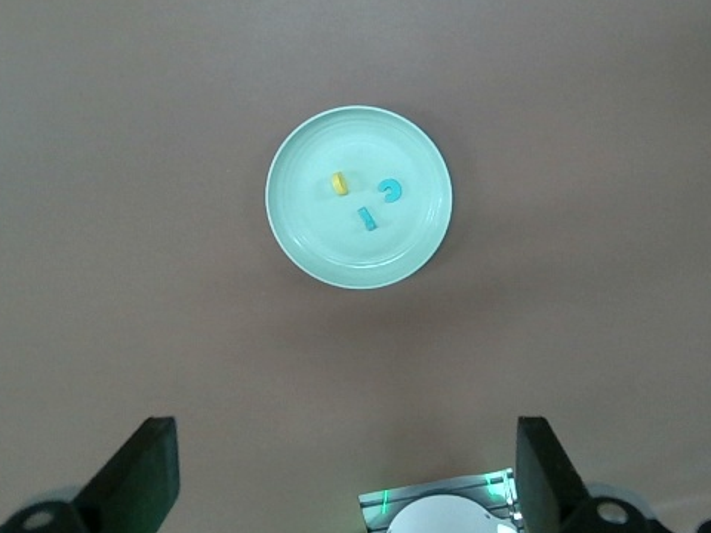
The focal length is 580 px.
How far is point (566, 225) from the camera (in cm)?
63.8
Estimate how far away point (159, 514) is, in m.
0.136
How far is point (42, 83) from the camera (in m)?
0.613
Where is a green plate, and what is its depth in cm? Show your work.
Pixel: (366, 239)
Edge pixels: (265, 197), (451, 197)
Size in the image = 451 - 265 = 186 px
True size ≈ 19.7 cm
Distance = focal length · true size / size in the image = 580 · 19.7 / 186 = 61.4 cm
